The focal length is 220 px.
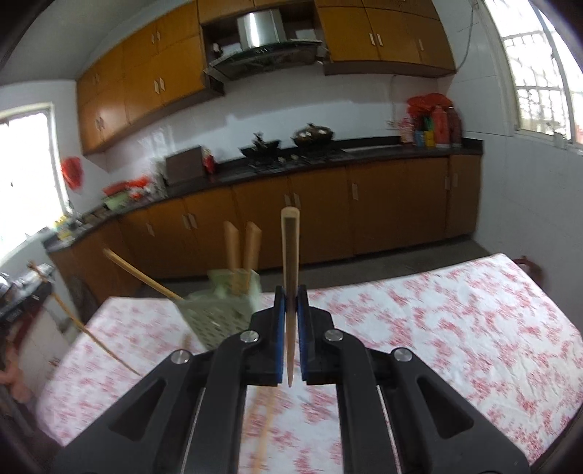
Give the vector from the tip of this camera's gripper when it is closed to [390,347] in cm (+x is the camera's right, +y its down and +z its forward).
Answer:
(15.4, 13.5, 16.6)

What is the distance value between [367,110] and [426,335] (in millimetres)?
1819

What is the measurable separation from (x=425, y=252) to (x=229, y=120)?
1.897 m

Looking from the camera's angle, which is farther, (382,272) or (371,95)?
(371,95)

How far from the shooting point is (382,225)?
4.695 feet

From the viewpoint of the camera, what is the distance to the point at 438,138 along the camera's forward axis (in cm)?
131.8

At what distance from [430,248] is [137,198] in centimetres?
255.2

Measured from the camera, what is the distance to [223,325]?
296 mm

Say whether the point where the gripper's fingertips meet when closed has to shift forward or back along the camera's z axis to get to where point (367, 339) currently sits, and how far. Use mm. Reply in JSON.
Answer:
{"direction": "forward", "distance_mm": 192}

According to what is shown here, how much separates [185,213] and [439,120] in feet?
6.524

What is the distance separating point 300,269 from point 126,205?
1.630m

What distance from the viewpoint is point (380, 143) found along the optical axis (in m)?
1.669

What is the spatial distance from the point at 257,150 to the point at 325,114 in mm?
697

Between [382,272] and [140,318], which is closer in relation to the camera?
[140,318]

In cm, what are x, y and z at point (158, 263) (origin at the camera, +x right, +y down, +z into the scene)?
(-110.8, 21.0, 163.5)

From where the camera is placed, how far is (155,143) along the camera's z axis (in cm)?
173.6

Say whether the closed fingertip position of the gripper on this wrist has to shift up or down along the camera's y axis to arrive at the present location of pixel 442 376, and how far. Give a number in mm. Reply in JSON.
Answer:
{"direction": "down", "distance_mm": 160}

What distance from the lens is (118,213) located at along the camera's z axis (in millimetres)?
1460

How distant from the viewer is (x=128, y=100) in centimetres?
122.4

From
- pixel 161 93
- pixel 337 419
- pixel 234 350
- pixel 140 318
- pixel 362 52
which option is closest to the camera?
pixel 234 350

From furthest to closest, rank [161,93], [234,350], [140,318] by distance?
[161,93]
[140,318]
[234,350]

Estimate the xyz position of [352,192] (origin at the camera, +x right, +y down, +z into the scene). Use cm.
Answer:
(38.8, -28.2, 134.3)

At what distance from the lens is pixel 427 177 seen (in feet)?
4.133

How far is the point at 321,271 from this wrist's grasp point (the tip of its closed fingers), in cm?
145.5

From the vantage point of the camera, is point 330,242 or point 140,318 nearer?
point 140,318

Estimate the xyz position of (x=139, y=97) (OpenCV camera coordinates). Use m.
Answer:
(-1.223, -1.131, 1.224)

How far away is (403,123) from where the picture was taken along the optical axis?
1.524 m
